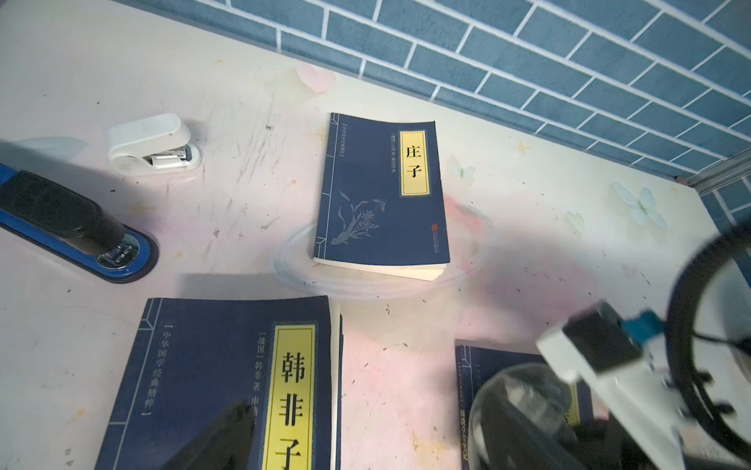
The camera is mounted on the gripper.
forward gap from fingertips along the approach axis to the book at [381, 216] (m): 0.20
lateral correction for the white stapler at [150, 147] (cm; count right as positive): -18
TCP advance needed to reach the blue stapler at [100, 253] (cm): 10
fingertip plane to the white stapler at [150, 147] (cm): 17
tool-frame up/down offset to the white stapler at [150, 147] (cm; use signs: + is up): 6
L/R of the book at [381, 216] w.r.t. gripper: right
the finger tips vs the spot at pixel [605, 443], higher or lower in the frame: higher
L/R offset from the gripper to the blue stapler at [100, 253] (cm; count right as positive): -18
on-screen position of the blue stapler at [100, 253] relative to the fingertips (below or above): above
